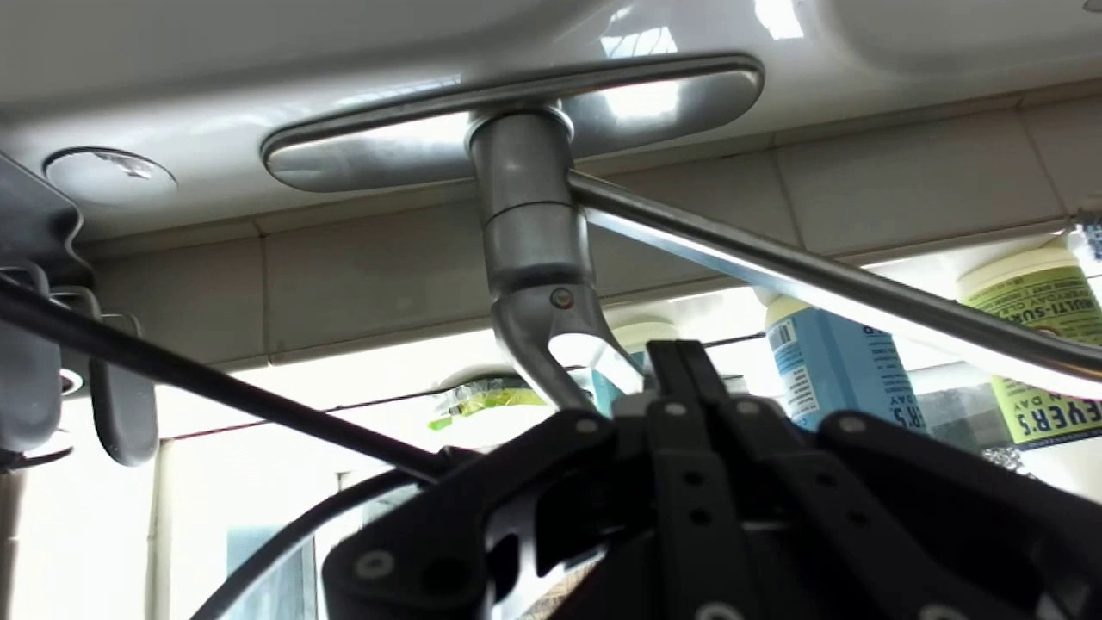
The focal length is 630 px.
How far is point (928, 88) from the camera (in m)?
0.351
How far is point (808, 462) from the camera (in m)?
0.101
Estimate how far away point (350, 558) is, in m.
0.086
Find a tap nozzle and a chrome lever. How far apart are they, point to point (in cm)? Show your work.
Tap nozzle: at (826, 278), depth ~ 25.0 cm
Chrome lever: at (523, 321), depth ~ 25.8 cm
Difference across the image ~ 12.1 cm
Depth difference = 25.8 - 25.0 = 0.8 cm
Total distance = sqrt(difference across the image**2 + depth difference**2) = sqrt(12.1**2 + 0.8**2) = 12.1 cm
